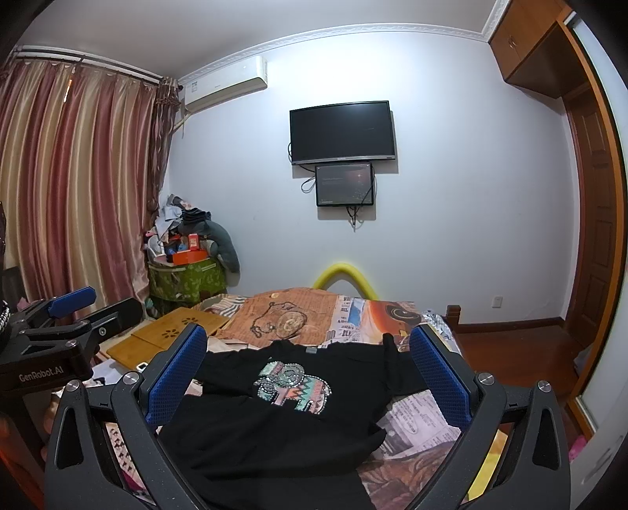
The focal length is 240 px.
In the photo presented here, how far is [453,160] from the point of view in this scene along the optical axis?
136.2 cm

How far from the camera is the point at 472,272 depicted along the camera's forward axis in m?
1.471

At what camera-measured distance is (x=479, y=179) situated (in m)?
1.326

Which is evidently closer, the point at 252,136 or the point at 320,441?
the point at 320,441

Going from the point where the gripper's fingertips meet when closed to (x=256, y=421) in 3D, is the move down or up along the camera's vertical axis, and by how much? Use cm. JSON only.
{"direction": "down", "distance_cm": 21.5}

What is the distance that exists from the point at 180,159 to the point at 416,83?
220.0 cm

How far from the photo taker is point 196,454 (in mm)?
239

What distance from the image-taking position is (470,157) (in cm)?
131.5

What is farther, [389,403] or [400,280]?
[400,280]

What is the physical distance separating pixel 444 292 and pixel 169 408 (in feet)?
6.020

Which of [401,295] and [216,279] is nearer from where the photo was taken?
[401,295]

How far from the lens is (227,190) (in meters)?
1.915

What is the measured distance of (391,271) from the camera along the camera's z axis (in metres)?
1.661

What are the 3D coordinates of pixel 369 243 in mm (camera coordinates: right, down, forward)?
(441, -134, 1667)

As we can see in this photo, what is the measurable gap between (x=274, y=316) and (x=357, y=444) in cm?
70.9

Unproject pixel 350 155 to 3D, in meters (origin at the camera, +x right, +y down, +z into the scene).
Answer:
(0.296, -0.720, 1.507)

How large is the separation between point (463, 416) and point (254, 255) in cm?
196.1

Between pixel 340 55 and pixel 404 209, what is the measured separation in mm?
1342

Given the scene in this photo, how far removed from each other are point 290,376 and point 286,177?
1.531 m

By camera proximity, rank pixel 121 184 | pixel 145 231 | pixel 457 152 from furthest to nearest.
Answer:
pixel 145 231, pixel 121 184, pixel 457 152

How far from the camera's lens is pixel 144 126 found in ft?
5.413

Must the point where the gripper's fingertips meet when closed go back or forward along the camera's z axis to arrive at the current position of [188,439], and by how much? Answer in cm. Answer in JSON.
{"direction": "forward", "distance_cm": 13.9}

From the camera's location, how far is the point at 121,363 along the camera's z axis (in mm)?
632

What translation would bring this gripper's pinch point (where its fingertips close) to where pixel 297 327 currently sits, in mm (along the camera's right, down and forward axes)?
(-35, 199, 721)

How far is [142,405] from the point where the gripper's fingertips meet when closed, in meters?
0.092

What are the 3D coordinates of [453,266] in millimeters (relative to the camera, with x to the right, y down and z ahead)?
(1051, 35, 1511)

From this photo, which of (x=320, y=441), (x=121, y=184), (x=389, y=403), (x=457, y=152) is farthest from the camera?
(x=121, y=184)
